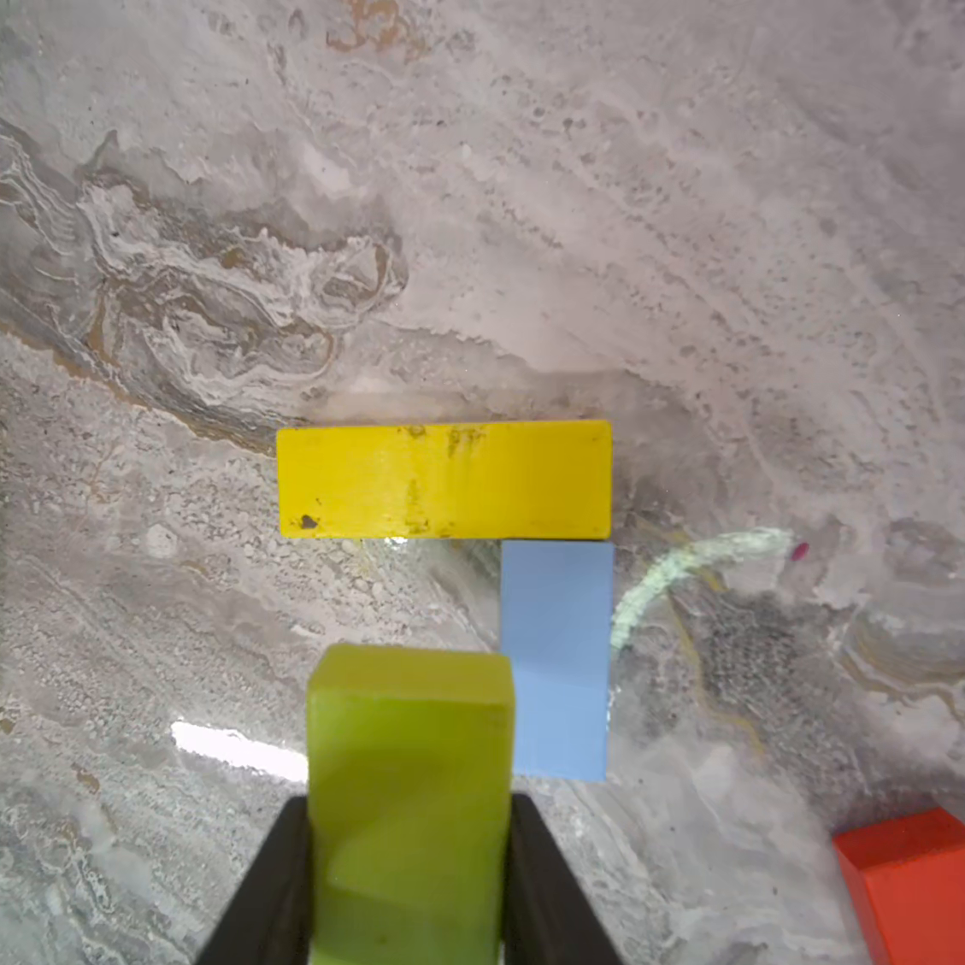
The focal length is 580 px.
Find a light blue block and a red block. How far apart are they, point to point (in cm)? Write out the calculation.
Light blue block: pixel (557, 574), depth ≈ 15.1 cm
Red block: pixel (939, 931), depth ≈ 14.6 cm
Gap in the image plane ≈ 12.7 cm
Depth gap = 15.1 - 14.6 = 0.5 cm
Total distance = sqrt(gap in the image plane^2 + depth gap^2) = sqrt(12.7^2 + 0.5^2) = 12.7 cm
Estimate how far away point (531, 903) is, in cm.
7.3
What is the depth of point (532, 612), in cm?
15.2
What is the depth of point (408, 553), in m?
0.171
